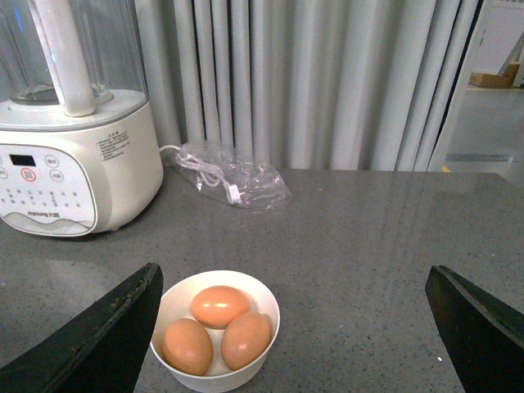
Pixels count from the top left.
Which way is the round white bowl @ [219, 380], left or right of the gripper jaws?
Answer: Confirmed: left.
Vertically, in the tool's frame, how far is it from the tool tip's line to the round white bowl? Measure in metres.
Answer: I'd say 0.181m down.
Quick check: fingertips to the round white bowl, along the approach axis, how far? Measure in metres.
Answer: Looks like 0.074m.
